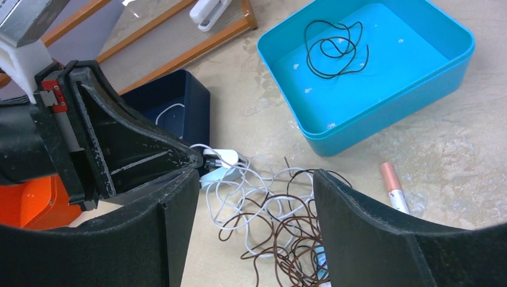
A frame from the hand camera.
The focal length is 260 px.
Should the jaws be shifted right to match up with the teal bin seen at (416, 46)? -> yes
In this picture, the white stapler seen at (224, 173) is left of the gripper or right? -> left
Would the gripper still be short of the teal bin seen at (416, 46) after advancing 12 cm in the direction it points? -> yes
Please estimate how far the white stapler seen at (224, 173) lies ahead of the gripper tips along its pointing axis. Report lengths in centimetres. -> about 10.4 cm
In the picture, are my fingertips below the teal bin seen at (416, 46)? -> yes
